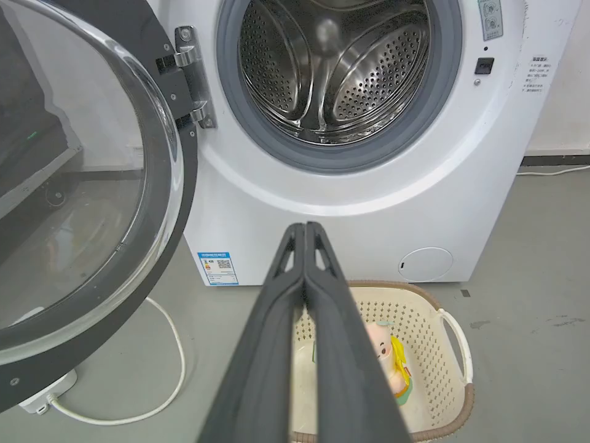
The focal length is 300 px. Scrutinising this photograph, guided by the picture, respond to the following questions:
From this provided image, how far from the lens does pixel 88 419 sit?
55.1cm

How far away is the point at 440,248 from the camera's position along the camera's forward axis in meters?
0.599

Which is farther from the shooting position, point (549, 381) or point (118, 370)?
point (118, 370)

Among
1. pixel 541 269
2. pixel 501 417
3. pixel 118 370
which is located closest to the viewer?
pixel 501 417

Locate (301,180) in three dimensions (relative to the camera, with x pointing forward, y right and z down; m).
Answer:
(0.538, 0.010, -0.073)

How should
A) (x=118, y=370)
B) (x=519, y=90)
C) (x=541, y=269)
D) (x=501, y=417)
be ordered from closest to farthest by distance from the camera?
(x=519, y=90), (x=501, y=417), (x=118, y=370), (x=541, y=269)

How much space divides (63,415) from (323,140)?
69.3 centimetres

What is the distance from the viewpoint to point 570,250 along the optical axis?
740mm

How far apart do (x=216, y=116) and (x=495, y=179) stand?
473mm

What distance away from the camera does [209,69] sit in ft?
1.415

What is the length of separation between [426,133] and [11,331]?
55.1 cm

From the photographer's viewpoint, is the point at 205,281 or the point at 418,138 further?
the point at 205,281

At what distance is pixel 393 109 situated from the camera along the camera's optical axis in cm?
46.3

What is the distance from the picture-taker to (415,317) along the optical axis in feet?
1.750

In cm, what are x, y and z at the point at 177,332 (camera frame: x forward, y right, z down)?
(67.1, -25.7, 24.2)

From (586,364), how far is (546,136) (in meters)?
0.798

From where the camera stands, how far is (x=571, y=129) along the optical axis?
95.4cm

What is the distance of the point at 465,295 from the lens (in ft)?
2.220

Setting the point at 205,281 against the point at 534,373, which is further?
the point at 205,281

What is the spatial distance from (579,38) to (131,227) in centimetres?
123.7

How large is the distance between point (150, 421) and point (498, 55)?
0.806 m

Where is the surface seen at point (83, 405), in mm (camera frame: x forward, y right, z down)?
(574, -397, 345)

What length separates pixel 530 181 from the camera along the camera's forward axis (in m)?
0.984
